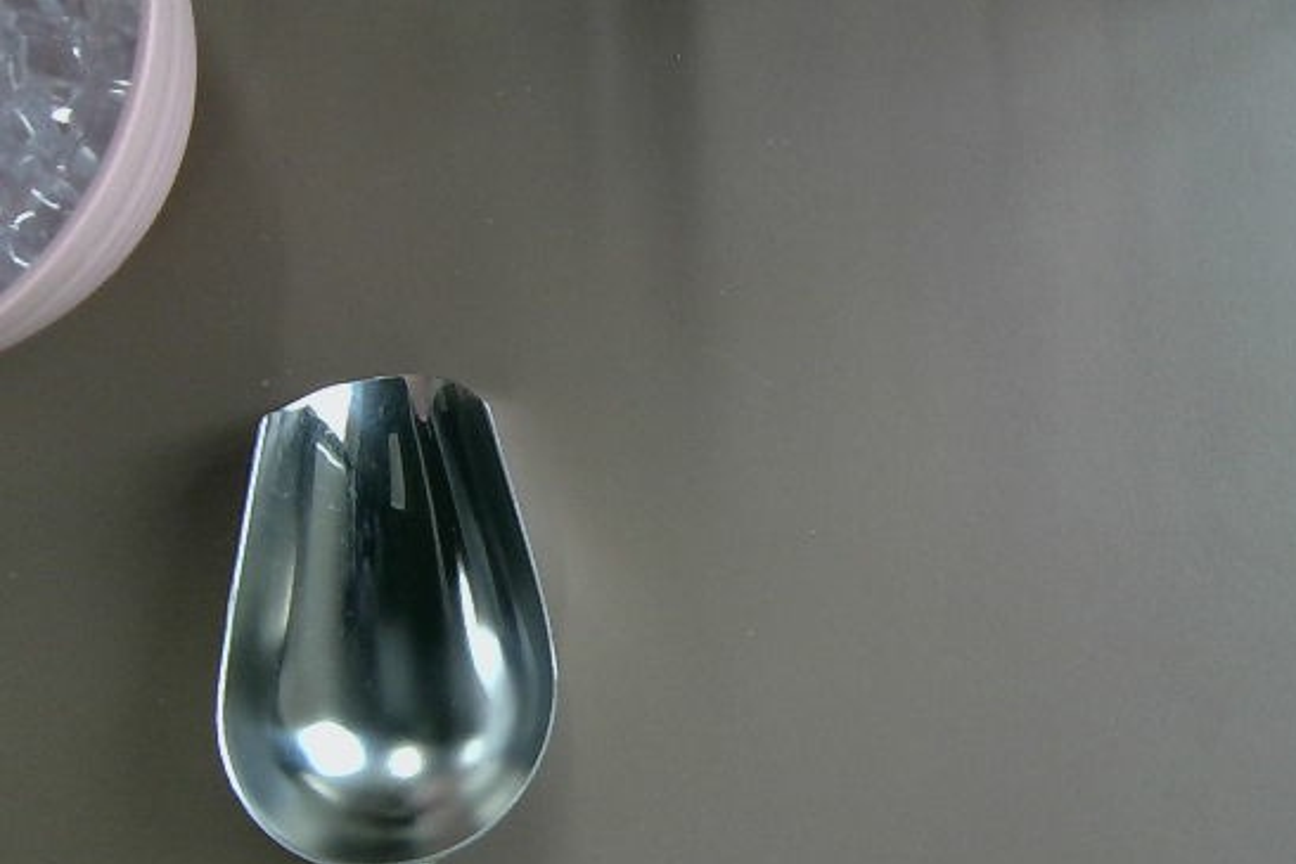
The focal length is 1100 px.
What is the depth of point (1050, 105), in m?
0.370
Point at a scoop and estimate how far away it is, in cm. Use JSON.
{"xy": [387, 659], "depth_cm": 33.1}
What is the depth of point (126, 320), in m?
0.349
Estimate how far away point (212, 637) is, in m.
0.351
